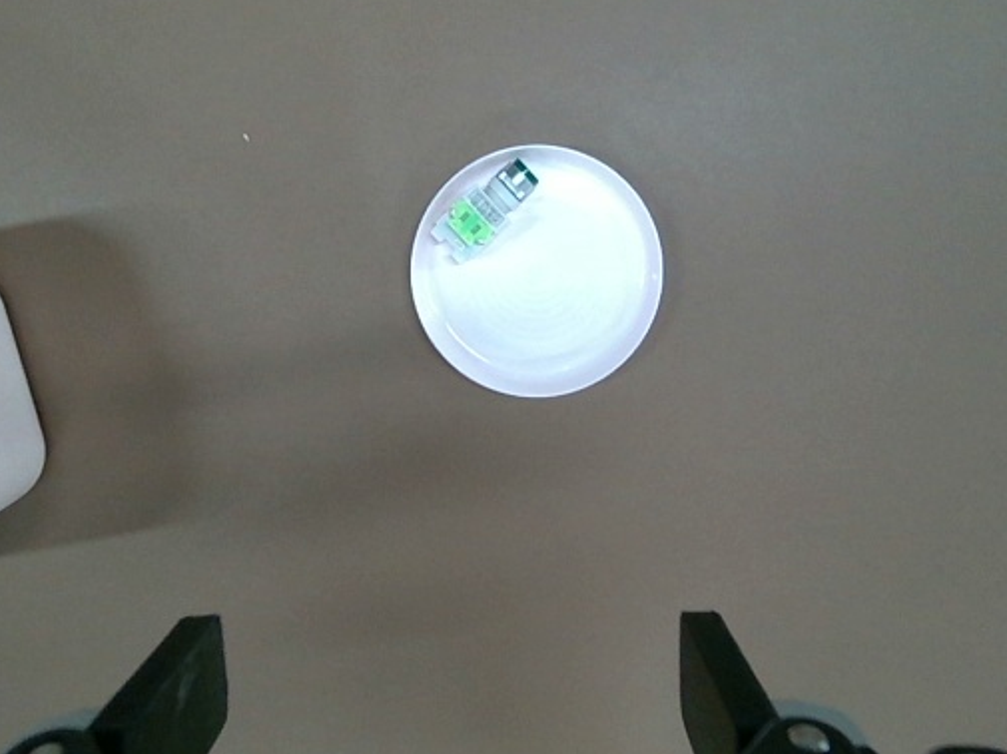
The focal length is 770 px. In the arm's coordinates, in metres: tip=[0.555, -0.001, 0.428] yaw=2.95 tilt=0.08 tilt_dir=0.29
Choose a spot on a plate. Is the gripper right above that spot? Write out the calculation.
Plate: pixel (541, 316)
Spot straight below the gripper: (522, 337)
Offset right in the image ≈ 0.014 m
Offset up in the image ≈ 0.016 m
Image right, in the arm's axes = (cos(yaw), sin(yaw)) = (cos(2.95), sin(2.95)) = (-0.982, 0.190)
Image up, in the arm's axes = (-sin(yaw), cos(yaw)) = (-0.190, -0.982)
Move = offset right * image right + offset up * image up = 0.014 * (-0.982, 0.190) + 0.016 * (-0.190, -0.982) = (-0.017, -0.013) m
New position = tip + move = (0.555, -0.001) + (-0.017, -0.013) = (0.538, -0.014) m
Length of the move = sqrt((-0.017)^2 + (-0.013)^2) = 0.021 m
Lined up (within 0.02 m)? 0.021 >= 0.02, so no
